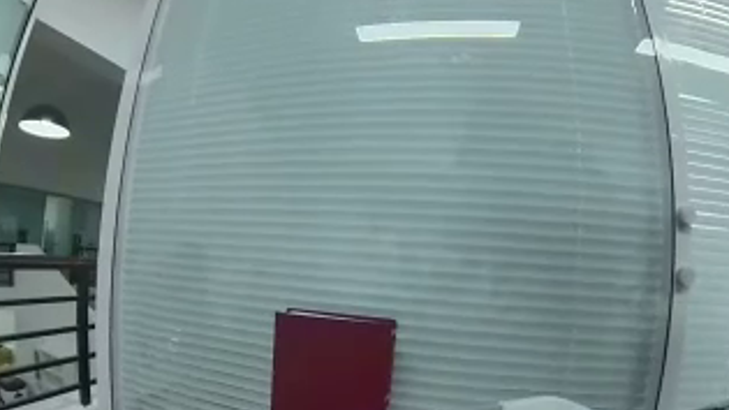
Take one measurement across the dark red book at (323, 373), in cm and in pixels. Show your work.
Actual span ≈ 17.1 cm
Endpoints: (274, 371), (390, 377)
Span in the image = √((390 − 274)² + (377 − 371)²) = 116 px
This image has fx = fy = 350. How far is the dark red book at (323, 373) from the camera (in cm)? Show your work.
Distance from the camera = focal length × actual span ÷ span in the image = 350 × 17.1 ÷ 116 = 51.6 cm
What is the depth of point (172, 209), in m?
0.696
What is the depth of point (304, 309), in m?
0.623
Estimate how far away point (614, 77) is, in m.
0.505
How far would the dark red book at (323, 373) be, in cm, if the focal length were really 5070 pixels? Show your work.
Distance from the camera = focal length × actual span ÷ span in the image = 5070 × 17.1 ÷ 116 = 747.4 cm
